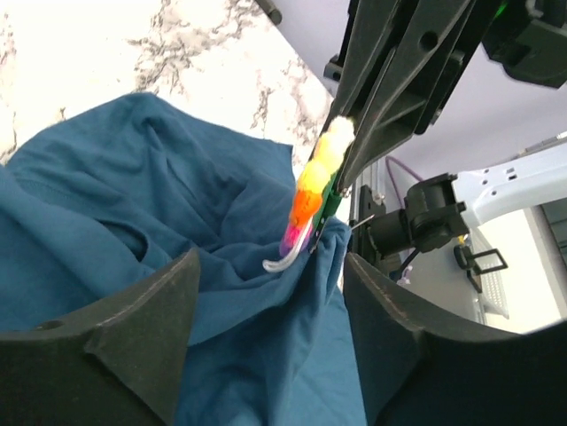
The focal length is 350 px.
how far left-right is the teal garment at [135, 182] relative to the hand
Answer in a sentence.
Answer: The off-center distance of the teal garment from the gripper centerline is 11.4 centimeters to the left.
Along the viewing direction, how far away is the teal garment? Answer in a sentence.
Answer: The distance from the camera to the teal garment is 27.7 centimeters.
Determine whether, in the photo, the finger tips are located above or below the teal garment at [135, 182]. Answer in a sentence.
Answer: The finger tips appear below the teal garment at [135, 182] in the photo.
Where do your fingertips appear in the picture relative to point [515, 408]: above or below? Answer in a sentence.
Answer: In the picture, the fingertips are above point [515, 408].
